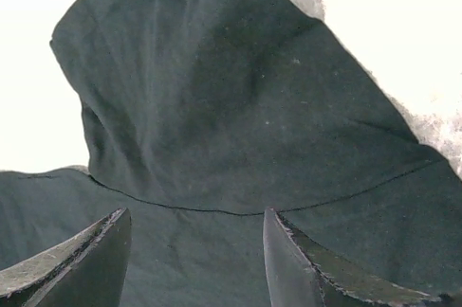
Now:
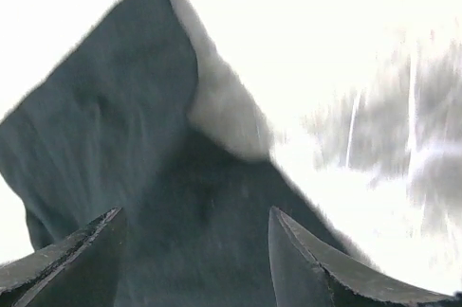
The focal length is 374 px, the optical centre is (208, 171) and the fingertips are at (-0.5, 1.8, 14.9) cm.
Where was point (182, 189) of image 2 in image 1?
[234, 55]
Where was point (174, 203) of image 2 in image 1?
[225, 71]
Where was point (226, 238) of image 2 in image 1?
[273, 113]
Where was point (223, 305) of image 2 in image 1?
[267, 183]
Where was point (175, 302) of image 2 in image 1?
[219, 186]
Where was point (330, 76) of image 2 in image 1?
out of view
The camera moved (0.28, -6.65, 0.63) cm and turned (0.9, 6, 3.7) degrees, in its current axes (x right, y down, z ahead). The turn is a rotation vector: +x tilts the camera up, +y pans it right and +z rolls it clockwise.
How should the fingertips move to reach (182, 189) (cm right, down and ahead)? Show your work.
Same point in image 1: (234, 55)
Lens distortion: small
With the camera's turn undone = (234, 55) rotated by (-0.9, -6, -3.7) degrees = (187, 61)
Disparity in y = 61 − 189 = -128 px
Pixels from centre = 61 − 171 = -110 px
Depth = (focal length × move down − pixels from centre × move ahead) ÷ disparity = (374 × (-6.65) − (-110) × 0.63) ÷ (-128) = (-2487.1 − (-69.3)) ÷ (-128) = -2417.8 ÷ (-128) = 18.9 cm
Right of the camera = (x − centre x) × depth ÷ focal length = (182 − 208) × 18.9 ÷ 374 = -1.3 cm
Down from the camera = (y − centre y) × depth ÷ focal length = (189 − 171) × 18.9 ÷ 374 = 0.9 cm
Offset = (right, down, depth) − fingertips = (-1.3, 0.9, 18.9) − (-0.5, 1.8, 14.9) = (-0.8, -0.9, 4.0) cm
Is that point where the fingertips would close? no
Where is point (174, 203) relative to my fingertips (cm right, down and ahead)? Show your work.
Same point in image 1: (225, 71)
Lens distortion: small
With the camera's turn undone = (225, 71) rotated by (-0.9, -6, -3.7) degrees = (180, 77)
Disparity in y = 77 − 203 = -126 px
Pixels from centre = 77 − 171 = -94 px
Depth = (focal length × move down − pixels from centre × move ahead) ÷ disparity = (374 × (-6.65) − (-94) × 0.63) ÷ (-126) = (-2487.1 − (-59.22)) ÷ (-126) = -2427.88 ÷ (-126) = 19.3 cm
Right of the camera = (x − centre x) × depth ÷ focal length = (174 − 208) × 19.3 ÷ 374 = -1.8 cm
Down from the camera = (y − centre y) × depth ÷ focal length = (203 − 171) × 19.3 ÷ 374 = 1.7 cm
Offset = (right, down, depth) − fingertips = (-1.8, 1.7, 19.3) − (-0.5, 1.8, 14.9) = (-1.3, -0.1, 4.4) cm
Is that point where the fingertips would close? no
